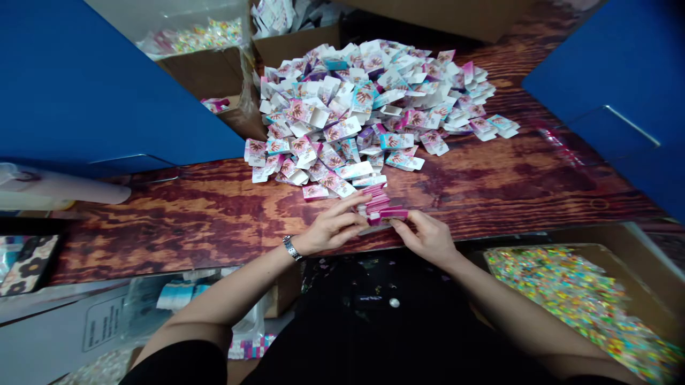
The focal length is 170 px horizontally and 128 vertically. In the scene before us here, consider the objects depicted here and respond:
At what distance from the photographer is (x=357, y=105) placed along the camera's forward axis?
0.335 m

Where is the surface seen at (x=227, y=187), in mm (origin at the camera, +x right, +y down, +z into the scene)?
(-290, -17, 442)

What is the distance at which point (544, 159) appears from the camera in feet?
1.301

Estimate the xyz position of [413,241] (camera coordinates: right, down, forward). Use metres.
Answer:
(0.122, 0.104, 0.266)

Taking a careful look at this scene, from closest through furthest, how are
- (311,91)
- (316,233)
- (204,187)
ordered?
(316,233), (311,91), (204,187)

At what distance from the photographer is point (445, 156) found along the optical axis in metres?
0.421

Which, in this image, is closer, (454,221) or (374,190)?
(374,190)

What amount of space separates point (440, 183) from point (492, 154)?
0.564ft

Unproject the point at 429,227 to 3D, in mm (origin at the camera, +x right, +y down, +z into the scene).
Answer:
(136, 69, 246)

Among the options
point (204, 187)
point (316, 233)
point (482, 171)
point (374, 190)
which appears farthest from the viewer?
point (204, 187)

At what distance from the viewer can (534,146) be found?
0.410 m

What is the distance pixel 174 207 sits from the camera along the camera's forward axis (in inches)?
17.15

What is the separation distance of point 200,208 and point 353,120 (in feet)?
1.534

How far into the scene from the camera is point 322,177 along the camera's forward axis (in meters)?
0.392

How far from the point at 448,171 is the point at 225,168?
58.5cm

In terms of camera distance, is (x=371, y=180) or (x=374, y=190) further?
(x=371, y=180)

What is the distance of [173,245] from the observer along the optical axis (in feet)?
1.311

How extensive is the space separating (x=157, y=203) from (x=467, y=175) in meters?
0.799

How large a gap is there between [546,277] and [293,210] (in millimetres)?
656

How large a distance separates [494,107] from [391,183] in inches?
17.00

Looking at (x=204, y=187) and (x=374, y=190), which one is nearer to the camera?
(x=374, y=190)

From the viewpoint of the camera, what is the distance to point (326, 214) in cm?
26.3

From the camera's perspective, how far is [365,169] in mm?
384
